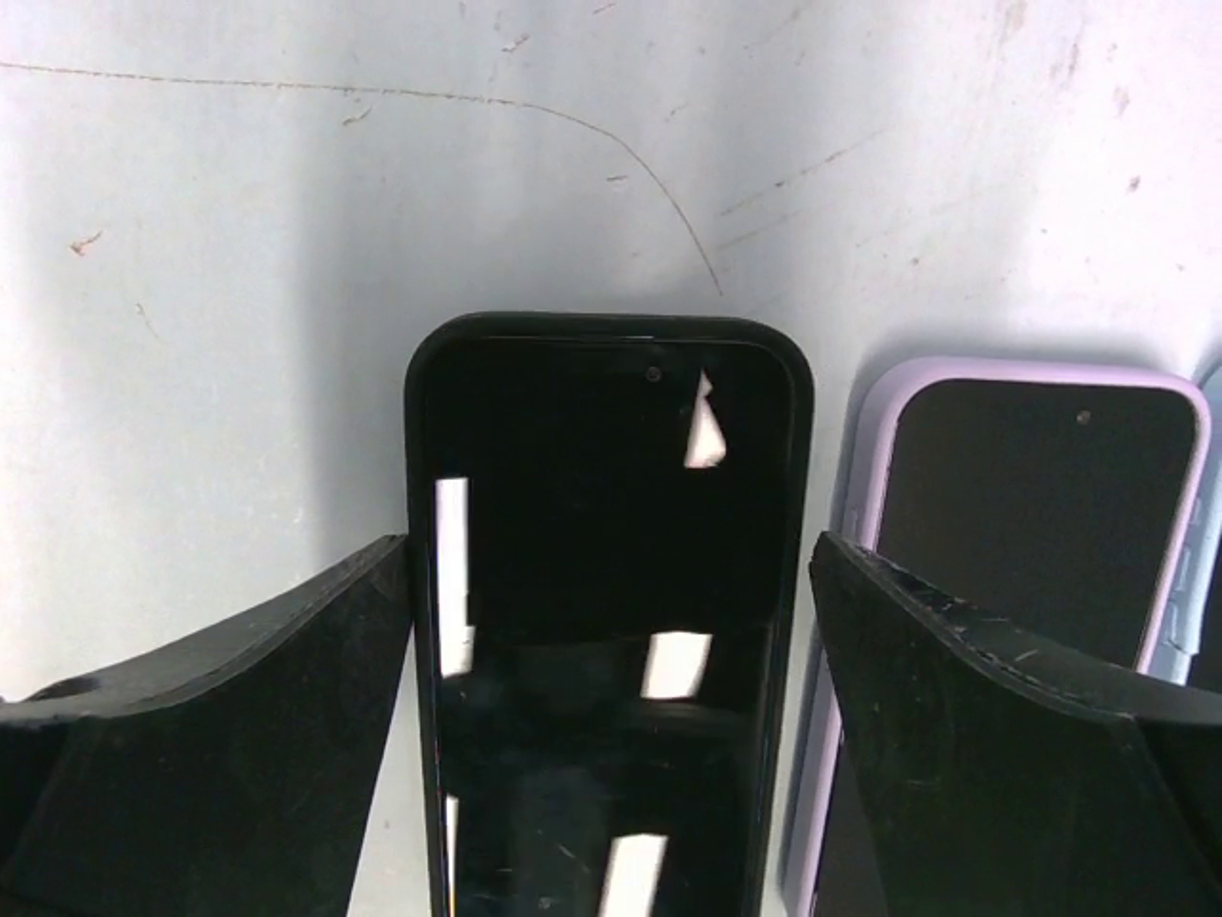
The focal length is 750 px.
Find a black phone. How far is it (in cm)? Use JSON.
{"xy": [608, 467], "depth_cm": 14.6}
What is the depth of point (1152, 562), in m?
0.171
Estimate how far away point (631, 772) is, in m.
0.165
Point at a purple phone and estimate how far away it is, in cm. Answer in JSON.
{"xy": [1028, 486], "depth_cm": 16.1}
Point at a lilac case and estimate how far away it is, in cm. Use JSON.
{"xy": [909, 377], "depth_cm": 15.3}
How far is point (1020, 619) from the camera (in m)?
0.170
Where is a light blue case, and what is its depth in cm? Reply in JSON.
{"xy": [1177, 648], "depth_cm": 17.8}
